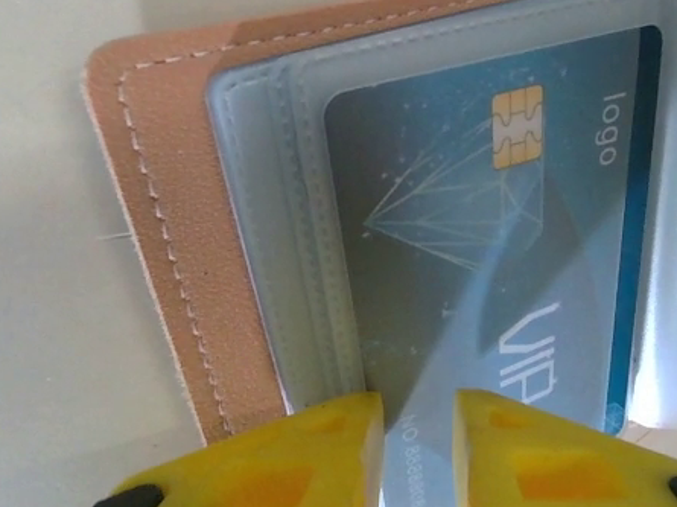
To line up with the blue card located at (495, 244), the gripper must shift right.
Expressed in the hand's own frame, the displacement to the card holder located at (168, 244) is 3.1 cm left, 3.4 cm up and 0.4 cm back.
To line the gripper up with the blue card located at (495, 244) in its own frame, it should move 1.2 cm right and 2.6 cm up.
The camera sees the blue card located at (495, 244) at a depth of 9.1 cm.
